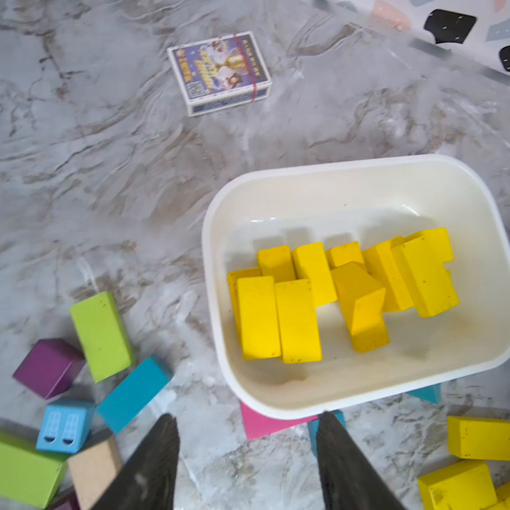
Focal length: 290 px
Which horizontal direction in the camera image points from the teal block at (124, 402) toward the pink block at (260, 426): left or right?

Right.

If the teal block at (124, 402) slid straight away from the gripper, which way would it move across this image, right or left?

Left.

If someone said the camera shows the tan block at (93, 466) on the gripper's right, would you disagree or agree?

Disagree.

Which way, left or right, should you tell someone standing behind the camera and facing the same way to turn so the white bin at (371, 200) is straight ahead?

Right.

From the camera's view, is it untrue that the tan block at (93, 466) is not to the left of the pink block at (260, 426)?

Yes.

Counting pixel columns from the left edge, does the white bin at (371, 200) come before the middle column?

No.

